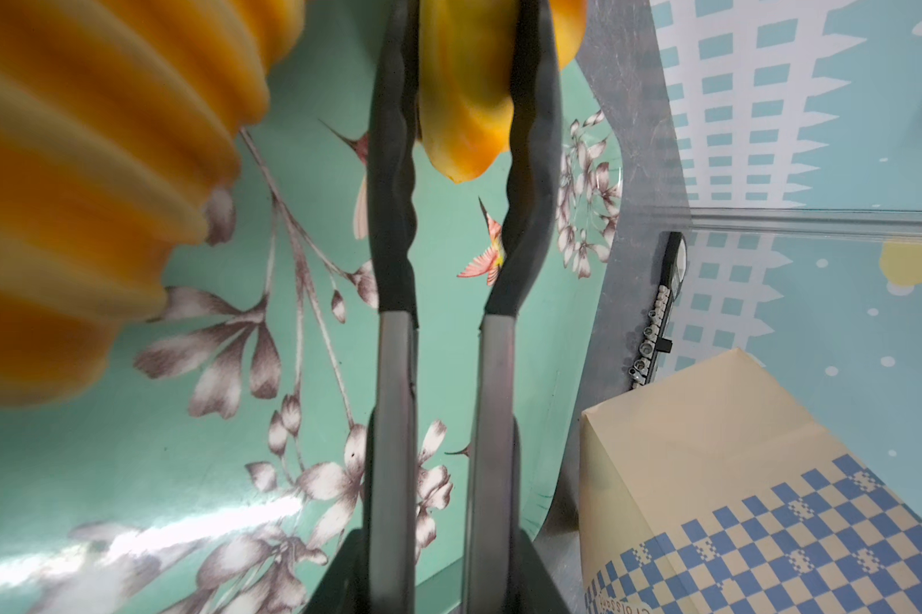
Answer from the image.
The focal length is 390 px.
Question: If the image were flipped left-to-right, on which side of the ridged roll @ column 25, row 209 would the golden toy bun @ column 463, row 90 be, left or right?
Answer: left

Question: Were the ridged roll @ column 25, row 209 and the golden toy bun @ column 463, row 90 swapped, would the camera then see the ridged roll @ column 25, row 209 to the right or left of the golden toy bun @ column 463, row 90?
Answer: right

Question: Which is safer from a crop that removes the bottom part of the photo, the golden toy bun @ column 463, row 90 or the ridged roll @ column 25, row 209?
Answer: the golden toy bun

